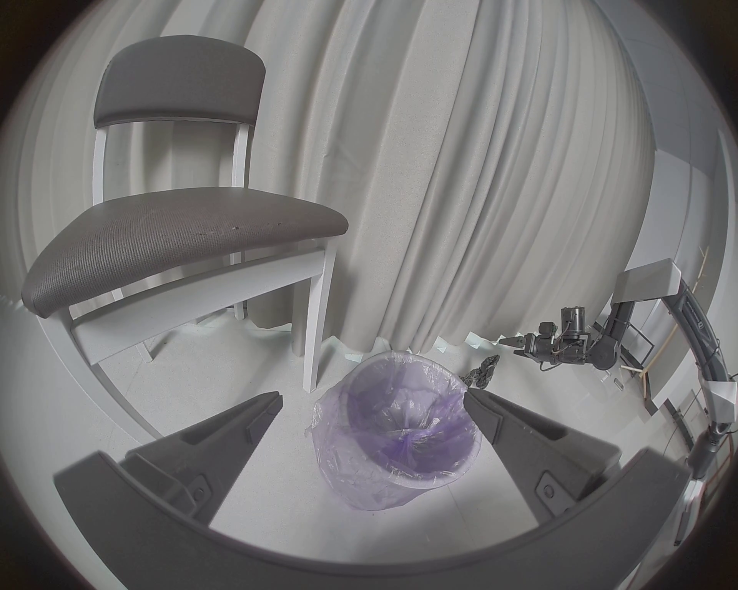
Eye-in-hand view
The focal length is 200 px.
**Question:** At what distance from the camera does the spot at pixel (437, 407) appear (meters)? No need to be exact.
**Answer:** around 0.35 meters

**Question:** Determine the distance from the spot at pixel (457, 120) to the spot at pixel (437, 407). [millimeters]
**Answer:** around 646 millimeters

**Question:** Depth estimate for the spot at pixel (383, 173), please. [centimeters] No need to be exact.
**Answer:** around 42 centimeters

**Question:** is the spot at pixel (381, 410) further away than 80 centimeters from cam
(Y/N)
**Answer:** N

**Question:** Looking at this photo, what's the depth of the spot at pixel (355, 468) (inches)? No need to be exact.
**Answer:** around 8 inches

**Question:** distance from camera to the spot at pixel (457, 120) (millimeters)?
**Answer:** around 353 millimeters

